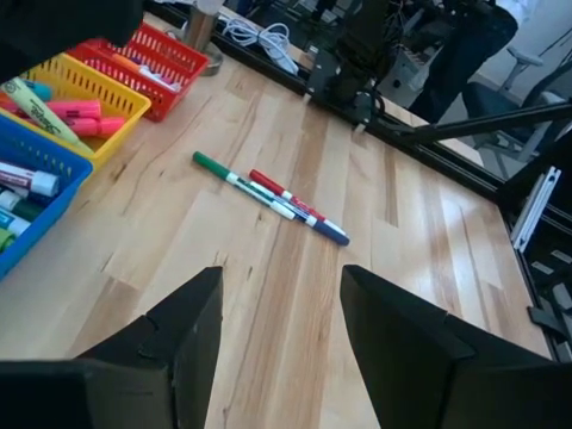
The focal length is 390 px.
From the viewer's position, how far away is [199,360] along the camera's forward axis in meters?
0.076

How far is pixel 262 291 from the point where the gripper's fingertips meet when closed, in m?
0.269

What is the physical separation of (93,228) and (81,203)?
0.097 ft

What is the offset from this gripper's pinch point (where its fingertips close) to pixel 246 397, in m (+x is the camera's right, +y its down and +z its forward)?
(-0.032, 0.123, 0.189)

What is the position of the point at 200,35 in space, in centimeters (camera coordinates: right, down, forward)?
(-12.5, -26.0, 55.2)

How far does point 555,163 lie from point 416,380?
2.474 ft

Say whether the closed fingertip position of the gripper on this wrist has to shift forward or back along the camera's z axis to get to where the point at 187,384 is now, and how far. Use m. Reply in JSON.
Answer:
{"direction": "back", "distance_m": 0.043}

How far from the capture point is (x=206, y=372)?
0.083 m

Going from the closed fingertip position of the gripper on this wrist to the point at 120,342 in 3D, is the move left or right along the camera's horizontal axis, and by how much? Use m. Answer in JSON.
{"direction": "left", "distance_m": 0.027}

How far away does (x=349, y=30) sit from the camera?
60.2 centimetres

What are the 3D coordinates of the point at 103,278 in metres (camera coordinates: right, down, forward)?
(-0.150, 0.052, 0.303)

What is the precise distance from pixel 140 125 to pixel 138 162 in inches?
2.46

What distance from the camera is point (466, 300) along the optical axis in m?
0.516

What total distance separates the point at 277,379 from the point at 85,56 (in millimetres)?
387

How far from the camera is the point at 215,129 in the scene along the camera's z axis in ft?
1.648

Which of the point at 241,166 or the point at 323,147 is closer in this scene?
the point at 241,166

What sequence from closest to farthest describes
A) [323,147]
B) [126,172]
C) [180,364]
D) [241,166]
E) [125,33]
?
[180,364] → [125,33] → [126,172] → [241,166] → [323,147]

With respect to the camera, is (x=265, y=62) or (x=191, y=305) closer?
(x=191, y=305)

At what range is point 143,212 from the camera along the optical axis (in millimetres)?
364

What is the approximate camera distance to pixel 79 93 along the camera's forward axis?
1.265 feet

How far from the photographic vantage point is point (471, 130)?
0.666 m

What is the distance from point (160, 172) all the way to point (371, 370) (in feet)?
1.194

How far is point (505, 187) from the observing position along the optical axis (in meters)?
0.737

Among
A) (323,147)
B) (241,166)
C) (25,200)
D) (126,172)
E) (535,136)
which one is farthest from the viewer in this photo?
(535,136)

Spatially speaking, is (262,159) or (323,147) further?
(323,147)

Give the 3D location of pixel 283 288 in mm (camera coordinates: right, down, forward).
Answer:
(-4, 74, 386)

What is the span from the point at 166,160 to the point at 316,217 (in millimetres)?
186
